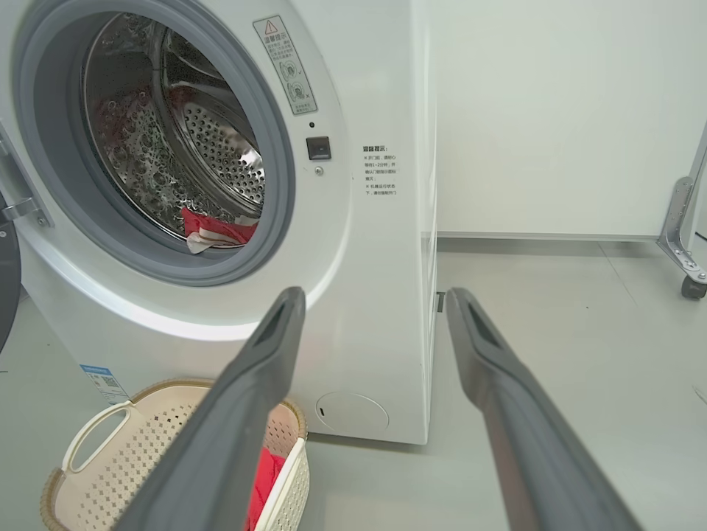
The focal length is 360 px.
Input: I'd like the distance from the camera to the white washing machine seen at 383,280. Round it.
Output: 39cm
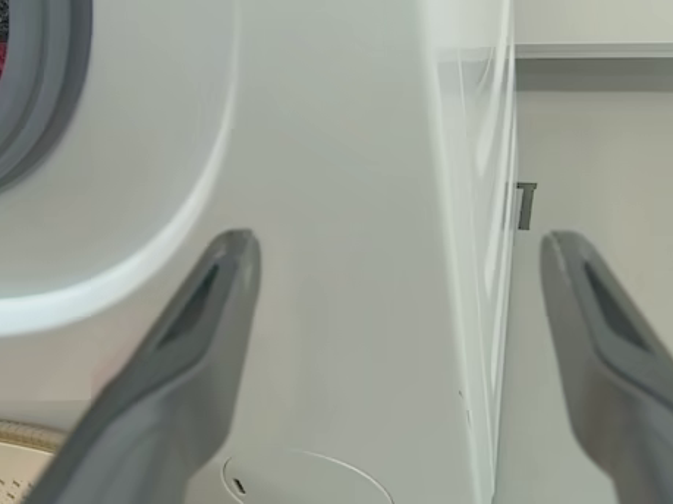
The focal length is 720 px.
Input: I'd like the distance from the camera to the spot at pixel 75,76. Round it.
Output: 30cm
